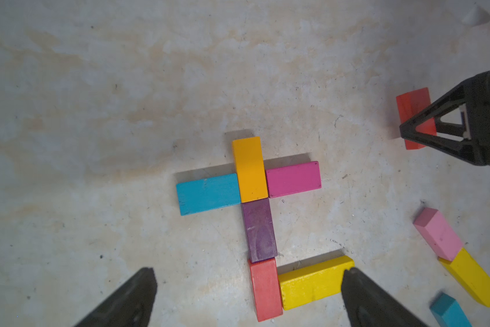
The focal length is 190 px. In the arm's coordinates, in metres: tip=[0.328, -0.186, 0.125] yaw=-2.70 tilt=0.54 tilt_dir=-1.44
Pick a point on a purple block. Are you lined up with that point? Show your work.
Purple block: at (256, 210)
Going straight down, the gripper lands at: (222, 217)
Gap right in the image ~ 0.034 m
Gap up in the image ~ 0.008 m
Image right, in the arm's axes = (cos(yaw), sin(yaw)) = (cos(-2.70), sin(-2.70)) = (-0.904, -0.427)
Image up, in the arm's axes = (-sin(yaw), cos(yaw)) = (0.427, -0.904)
Move = gap right * image right + gap up * image up = 0.034 * (-0.904, -0.427) + 0.008 * (0.427, -0.904) = (-0.027, -0.022) m
Target = tip + move = (0.328, -0.186) + (-0.027, -0.022) = (0.301, -0.208) m
Distance to move = sqrt((-0.027)**2 + (-0.022)**2) = 0.035 m
Lined up (within 0.02 m)? 0.035 >= 0.02, so no
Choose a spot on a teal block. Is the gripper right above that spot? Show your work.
Teal block: at (212, 193)
Going straight down, the gripper lands at: (222, 217)
Gap right in the image ~ -0.011 m
Gap up in the image ~ 0.025 m
Image right, in the arm's axes = (cos(yaw), sin(yaw)) = (cos(-2.70), sin(-2.70)) = (-0.904, -0.427)
Image up, in the arm's axes = (-sin(yaw), cos(yaw)) = (0.427, -0.904)
Move = gap right * image right + gap up * image up = -0.011 * (-0.904, -0.427) + 0.025 * (0.427, -0.904) = (0.021, -0.018) m
Target = tip + move = (0.328, -0.186) + (0.021, -0.018) = (0.349, -0.204) m
Distance to move = sqrt(0.021**2 + (-0.018)**2) = 0.028 m
Lined up (within 0.02 m)? 0.028 >= 0.02, so no
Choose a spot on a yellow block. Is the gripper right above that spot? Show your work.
Yellow block: at (312, 282)
Going straight down, the gripper lands at: (222, 217)
Gap right in the image ~ 0.096 m
Gap up in the image ~ -0.066 m
Image right, in the arm's axes = (cos(yaw), sin(yaw)) = (cos(-2.70), sin(-2.70)) = (-0.904, -0.427)
Image up, in the arm's axes = (-sin(yaw), cos(yaw)) = (0.427, -0.904)
Move = gap right * image right + gap up * image up = 0.096 * (-0.904, -0.427) + (-0.066) * (0.427, -0.904) = (-0.115, 0.019) m
Target = tip + move = (0.328, -0.186) + (-0.115, 0.019) = (0.213, -0.167) m
Distance to move = sqrt((-0.115)**2 + 0.019**2) = 0.117 m
Lined up (within 0.02 m)? 0.117 >= 0.02, so no
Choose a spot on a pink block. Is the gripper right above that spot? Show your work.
Pink block: at (432, 224)
Going straight down, the gripper lands at: (222, 217)
Gap right in the image ~ 0.254 m
Gap up in the image ~ -0.016 m
Image right, in the arm's axes = (cos(yaw), sin(yaw)) = (cos(-2.70), sin(-2.70)) = (-0.904, -0.427)
Image up, in the arm's axes = (-sin(yaw), cos(yaw)) = (0.427, -0.904)
Move = gap right * image right + gap up * image up = 0.254 * (-0.904, -0.427) + (-0.016) * (0.427, -0.904) = (-0.236, -0.094) m
Target = tip + move = (0.328, -0.186) + (-0.236, -0.094) = (0.092, -0.280) m
Distance to move = sqrt((-0.236)**2 + (-0.094)**2) = 0.254 m
Lined up (within 0.02 m)? 0.254 >= 0.02, so no
